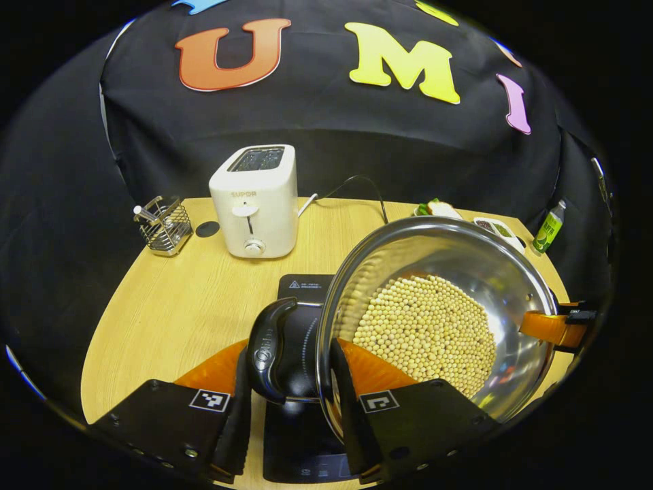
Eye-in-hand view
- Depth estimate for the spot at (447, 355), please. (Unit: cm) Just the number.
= 17.1
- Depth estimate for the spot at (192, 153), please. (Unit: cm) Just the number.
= 44.4
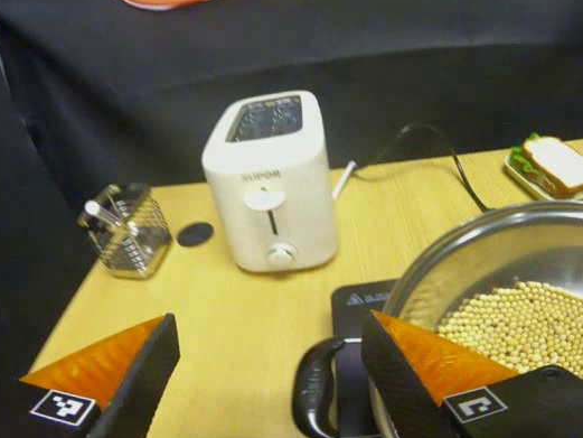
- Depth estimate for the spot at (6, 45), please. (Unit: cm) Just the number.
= 43.1
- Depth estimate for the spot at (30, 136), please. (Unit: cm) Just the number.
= 53.7
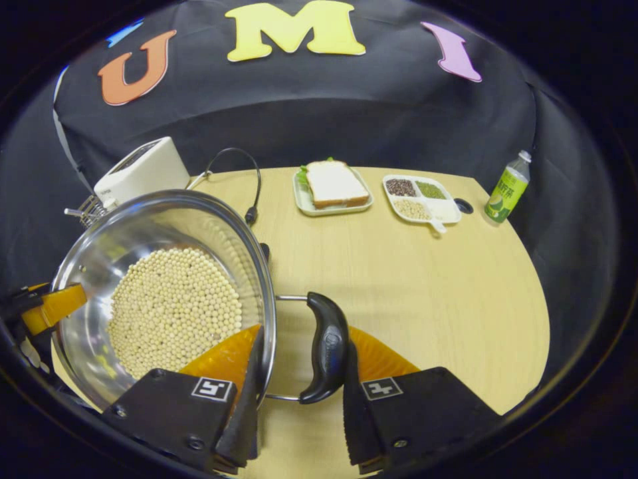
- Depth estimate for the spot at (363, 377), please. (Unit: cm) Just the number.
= 7.3
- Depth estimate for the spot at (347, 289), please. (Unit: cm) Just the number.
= 29.8
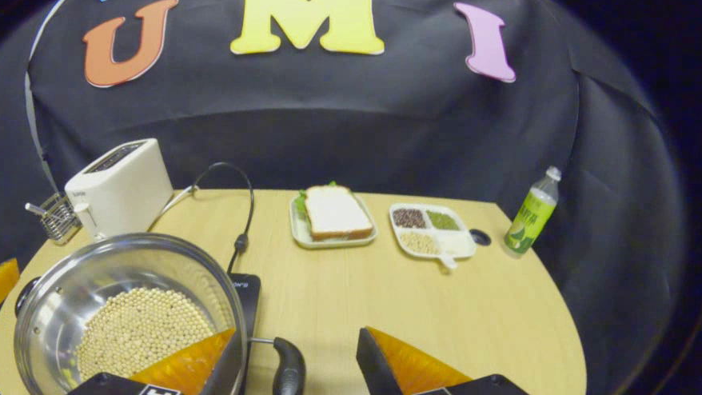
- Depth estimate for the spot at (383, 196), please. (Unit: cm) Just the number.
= 59.4
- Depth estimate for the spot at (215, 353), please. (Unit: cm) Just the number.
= 9.1
